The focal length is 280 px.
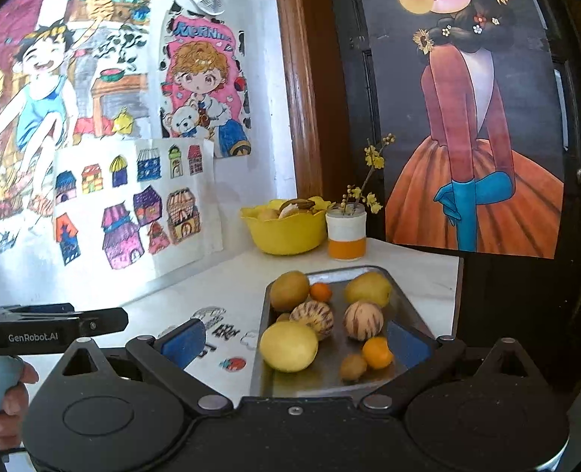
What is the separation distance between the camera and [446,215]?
0.757m

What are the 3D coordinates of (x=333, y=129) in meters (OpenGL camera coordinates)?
(0.118, 0.299, -0.745)

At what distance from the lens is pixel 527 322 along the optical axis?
670mm

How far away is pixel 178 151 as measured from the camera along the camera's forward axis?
515 mm

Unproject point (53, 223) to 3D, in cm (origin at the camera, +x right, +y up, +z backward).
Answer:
(-36.7, 2.7, -32.2)

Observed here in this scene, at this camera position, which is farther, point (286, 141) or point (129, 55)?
point (286, 141)

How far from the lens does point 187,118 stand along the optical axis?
0.523 metres

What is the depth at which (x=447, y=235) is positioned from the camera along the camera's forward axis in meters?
0.771

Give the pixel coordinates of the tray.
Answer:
(402, 314)

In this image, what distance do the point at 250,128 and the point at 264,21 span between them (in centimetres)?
35.4

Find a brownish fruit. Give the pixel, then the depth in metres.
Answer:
(290, 290), 0.390 metres

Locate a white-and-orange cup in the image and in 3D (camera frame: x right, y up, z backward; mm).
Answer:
[346,237], at (110, -2, -547)

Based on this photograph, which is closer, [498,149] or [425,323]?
[425,323]

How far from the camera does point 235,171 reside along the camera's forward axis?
2.148ft

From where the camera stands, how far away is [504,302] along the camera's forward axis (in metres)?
0.707

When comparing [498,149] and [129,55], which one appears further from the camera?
[498,149]

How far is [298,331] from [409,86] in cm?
76.7

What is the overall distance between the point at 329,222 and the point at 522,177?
61.2 centimetres

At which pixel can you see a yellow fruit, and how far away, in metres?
(368, 290), 0.350 metres

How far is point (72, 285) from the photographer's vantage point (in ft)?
1.155

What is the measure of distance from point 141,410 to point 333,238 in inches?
20.87
